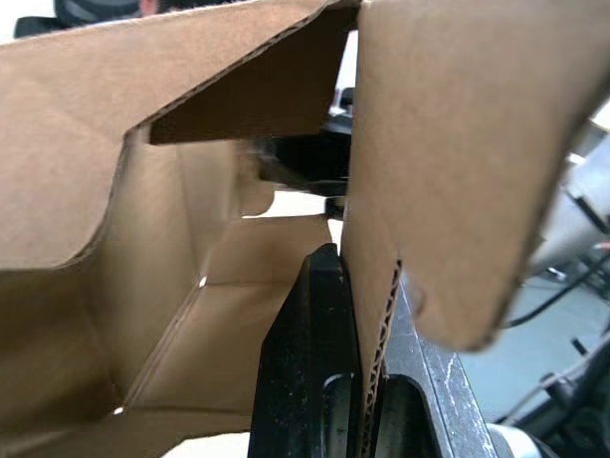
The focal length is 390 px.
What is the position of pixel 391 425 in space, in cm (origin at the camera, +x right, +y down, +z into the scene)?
(1.3, 3.1, 6.1)

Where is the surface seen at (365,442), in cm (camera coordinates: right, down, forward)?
(1.0, 3.5, 6.4)

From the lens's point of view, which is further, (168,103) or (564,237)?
(564,237)

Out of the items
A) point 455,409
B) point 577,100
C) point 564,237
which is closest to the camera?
point 577,100

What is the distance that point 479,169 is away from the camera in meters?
0.04

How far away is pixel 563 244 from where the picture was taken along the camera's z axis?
0.33 m

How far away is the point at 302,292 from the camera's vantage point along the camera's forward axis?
0.244ft

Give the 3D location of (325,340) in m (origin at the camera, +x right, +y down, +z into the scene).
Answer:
(0.003, 0.018, 0.065)

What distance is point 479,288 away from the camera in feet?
0.14

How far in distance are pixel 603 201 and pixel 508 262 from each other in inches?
13.32

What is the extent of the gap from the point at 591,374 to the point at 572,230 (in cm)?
21.3

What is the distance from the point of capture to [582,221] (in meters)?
0.31

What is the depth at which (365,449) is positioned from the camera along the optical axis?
0.209 feet

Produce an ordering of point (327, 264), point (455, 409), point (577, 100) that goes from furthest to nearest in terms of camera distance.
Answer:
1. point (327, 264)
2. point (455, 409)
3. point (577, 100)

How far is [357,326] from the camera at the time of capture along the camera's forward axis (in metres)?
0.07

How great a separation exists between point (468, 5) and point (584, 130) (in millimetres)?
20

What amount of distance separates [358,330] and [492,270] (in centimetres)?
3.0

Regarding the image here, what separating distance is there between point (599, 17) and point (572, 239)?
346mm

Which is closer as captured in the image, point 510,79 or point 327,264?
point 510,79

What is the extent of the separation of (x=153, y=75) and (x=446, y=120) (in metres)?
0.04

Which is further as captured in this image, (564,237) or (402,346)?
(564,237)

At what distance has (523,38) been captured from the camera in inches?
1.49

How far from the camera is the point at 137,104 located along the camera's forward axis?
55mm
